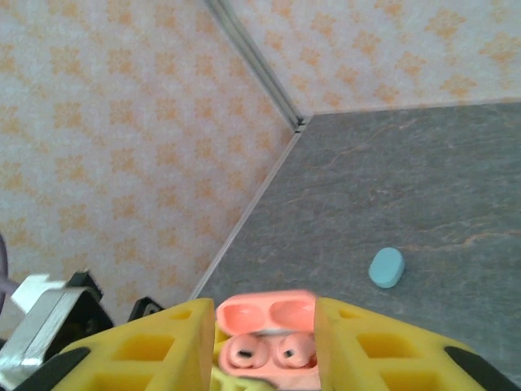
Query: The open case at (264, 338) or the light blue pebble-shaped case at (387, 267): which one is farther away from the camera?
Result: light blue pebble-shaped case
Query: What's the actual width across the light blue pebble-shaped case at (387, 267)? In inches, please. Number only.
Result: 1.8
